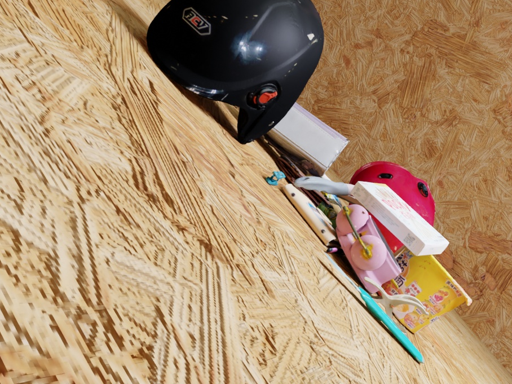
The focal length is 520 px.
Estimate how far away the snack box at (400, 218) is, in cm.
83.0
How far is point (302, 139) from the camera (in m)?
1.006
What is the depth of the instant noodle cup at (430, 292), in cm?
86.4
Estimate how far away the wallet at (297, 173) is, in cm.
101.0
